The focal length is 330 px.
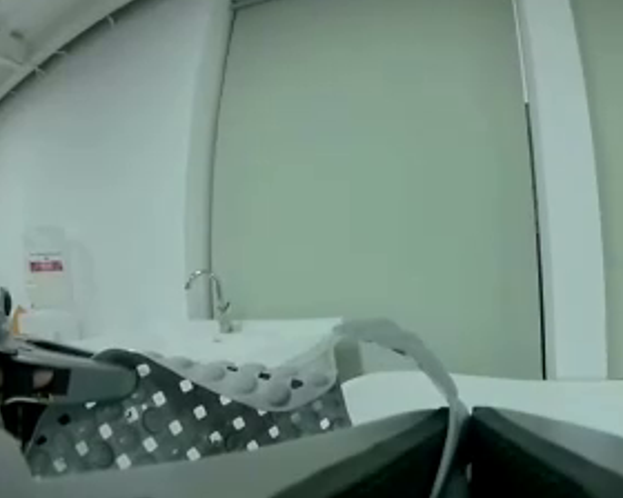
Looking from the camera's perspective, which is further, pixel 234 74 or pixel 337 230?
pixel 234 74

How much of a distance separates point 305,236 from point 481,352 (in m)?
0.922

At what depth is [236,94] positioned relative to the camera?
5.821ft

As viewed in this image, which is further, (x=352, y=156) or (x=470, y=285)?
(x=352, y=156)

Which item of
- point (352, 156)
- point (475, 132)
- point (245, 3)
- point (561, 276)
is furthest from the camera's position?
point (245, 3)

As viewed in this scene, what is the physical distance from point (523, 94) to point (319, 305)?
1313 millimetres

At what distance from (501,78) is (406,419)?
156.6cm

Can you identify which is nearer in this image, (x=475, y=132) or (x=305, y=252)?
(x=475, y=132)

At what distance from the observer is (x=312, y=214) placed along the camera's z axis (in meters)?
1.554

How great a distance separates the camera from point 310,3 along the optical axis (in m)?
1.621

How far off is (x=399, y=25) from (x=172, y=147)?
1239 millimetres

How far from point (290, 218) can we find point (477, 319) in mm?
941

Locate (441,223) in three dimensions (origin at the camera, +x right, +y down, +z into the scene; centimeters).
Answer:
(52.3, -10.6, 131.1)

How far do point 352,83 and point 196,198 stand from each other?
3.007ft

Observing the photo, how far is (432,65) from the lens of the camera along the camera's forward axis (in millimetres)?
1331

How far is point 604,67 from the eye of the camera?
0.966m

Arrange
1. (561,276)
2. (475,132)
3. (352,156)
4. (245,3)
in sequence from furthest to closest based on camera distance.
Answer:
(245,3) > (352,156) > (475,132) > (561,276)

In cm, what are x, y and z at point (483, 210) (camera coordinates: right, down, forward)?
(68.6, -16.2, 123.6)

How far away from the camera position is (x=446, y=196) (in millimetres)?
1303

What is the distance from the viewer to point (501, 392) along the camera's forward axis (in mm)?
1005

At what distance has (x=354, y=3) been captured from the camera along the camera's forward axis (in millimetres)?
1509

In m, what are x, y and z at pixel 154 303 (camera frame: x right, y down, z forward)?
(-0.777, 0.259, 1.742)

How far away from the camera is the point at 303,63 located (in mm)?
1609
